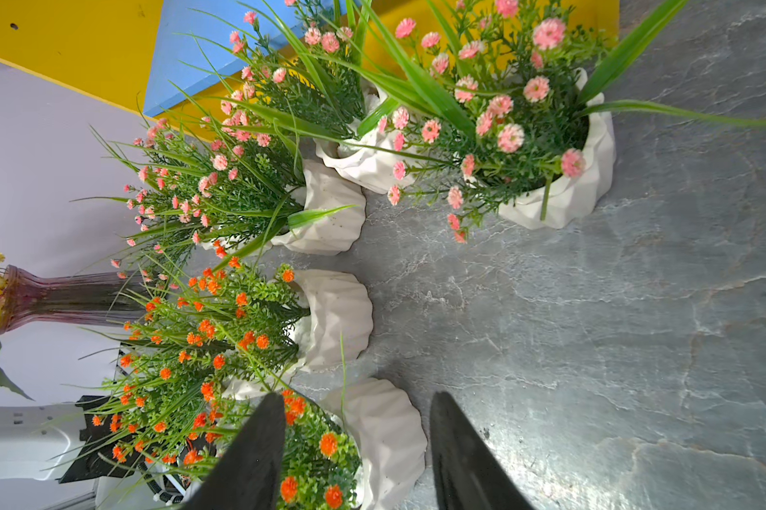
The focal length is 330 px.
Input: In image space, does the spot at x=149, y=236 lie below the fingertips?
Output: No.
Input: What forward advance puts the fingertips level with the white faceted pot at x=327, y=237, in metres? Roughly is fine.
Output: 0.23 m.
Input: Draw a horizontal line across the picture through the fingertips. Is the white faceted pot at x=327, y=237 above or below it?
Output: Above.
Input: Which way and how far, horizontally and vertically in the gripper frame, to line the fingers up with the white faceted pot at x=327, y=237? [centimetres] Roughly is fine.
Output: Left by 3 cm, down by 7 cm.
